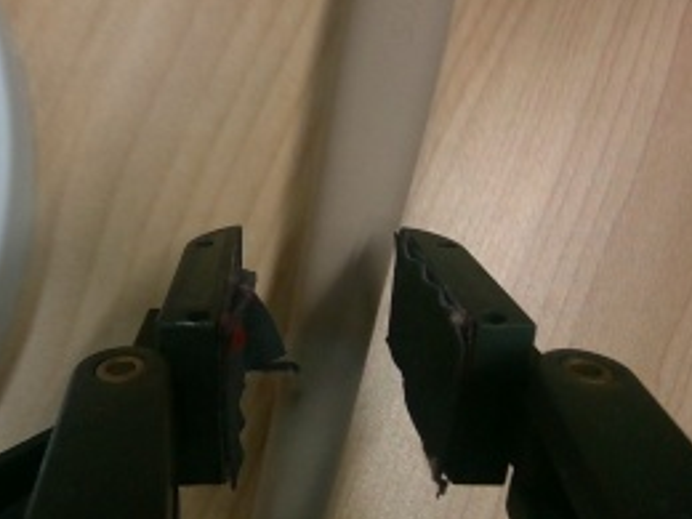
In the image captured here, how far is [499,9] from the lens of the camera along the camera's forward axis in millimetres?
147

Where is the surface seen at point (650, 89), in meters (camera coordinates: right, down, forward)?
(0.073, -0.041, 0.151)

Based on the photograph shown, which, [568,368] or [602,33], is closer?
[568,368]

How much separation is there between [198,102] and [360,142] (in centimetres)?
3.8

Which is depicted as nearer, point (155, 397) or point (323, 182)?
point (155, 397)

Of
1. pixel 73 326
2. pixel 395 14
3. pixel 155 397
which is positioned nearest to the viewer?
pixel 155 397

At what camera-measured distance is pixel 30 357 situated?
11.3 centimetres

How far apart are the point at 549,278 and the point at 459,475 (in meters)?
0.070

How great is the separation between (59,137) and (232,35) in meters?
0.046

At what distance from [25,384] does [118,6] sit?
0.088 m

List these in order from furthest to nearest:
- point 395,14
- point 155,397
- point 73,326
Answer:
1. point 395,14
2. point 73,326
3. point 155,397

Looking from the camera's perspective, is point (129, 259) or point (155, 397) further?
point (129, 259)

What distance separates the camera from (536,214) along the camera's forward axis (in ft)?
0.458

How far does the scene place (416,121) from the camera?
0.135 metres

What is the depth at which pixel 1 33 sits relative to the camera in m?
0.117

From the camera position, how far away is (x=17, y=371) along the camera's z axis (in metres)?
0.112

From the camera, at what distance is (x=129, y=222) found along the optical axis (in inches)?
4.79

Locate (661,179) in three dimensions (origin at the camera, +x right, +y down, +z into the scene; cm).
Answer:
(7.4, -1.9, 14.7)

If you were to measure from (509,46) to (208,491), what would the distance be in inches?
4.86

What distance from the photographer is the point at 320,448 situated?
0.384ft

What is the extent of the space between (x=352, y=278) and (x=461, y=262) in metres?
0.031

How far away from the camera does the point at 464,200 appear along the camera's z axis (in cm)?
13.7

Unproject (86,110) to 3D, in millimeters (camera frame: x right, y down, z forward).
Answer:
(-58, -34, 124)
